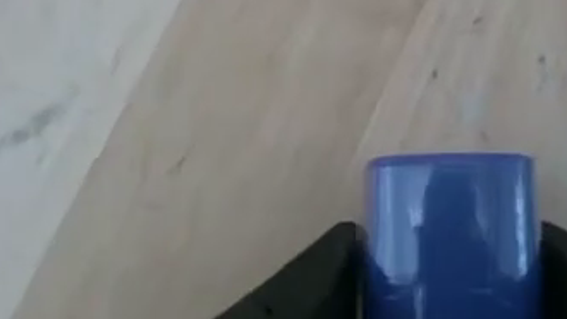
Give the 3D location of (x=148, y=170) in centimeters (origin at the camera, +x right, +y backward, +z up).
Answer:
(-2.7, -12.0, -0.2)

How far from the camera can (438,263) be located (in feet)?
0.275

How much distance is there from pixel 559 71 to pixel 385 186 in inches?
2.04

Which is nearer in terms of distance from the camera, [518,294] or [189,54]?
[518,294]

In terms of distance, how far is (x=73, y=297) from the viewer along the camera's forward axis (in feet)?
0.392

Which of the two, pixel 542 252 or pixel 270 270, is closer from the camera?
pixel 542 252

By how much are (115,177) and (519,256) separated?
8.0 cm

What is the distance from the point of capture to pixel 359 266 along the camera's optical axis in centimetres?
9.7

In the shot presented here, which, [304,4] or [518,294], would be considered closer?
[518,294]

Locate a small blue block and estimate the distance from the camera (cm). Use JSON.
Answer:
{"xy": [451, 264], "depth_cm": 8.3}

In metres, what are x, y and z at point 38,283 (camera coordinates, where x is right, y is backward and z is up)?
(-0.047, -0.121, -0.024)

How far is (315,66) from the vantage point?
0.117 meters

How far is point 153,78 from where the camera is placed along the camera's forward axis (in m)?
0.122

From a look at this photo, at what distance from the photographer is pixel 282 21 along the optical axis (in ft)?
0.392

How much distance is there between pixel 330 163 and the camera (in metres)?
0.115

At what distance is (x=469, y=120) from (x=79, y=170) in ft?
0.264

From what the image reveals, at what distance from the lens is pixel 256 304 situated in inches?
2.91

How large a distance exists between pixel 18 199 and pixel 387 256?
7.8cm
